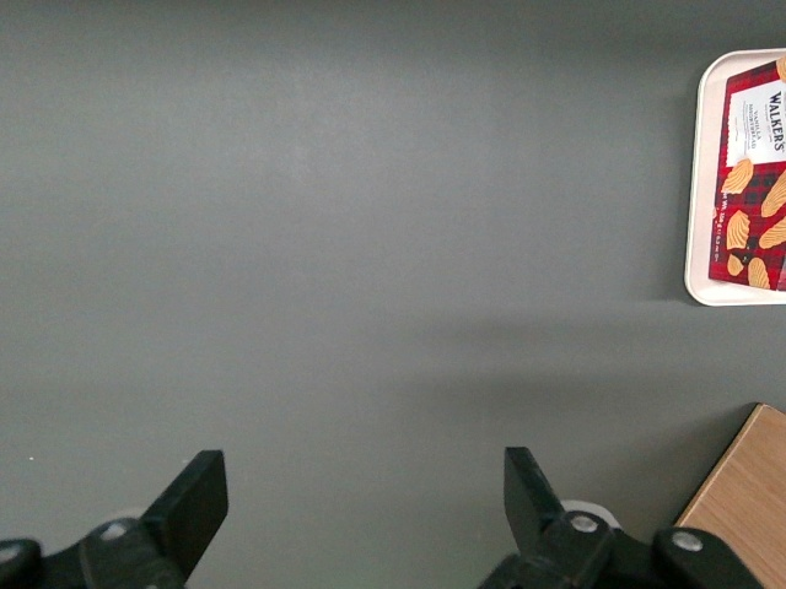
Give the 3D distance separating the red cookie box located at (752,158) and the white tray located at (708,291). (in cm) About 15 centimeters
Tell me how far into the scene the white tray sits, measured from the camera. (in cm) About 53 centimeters
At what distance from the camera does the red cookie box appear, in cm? About 47 centimeters
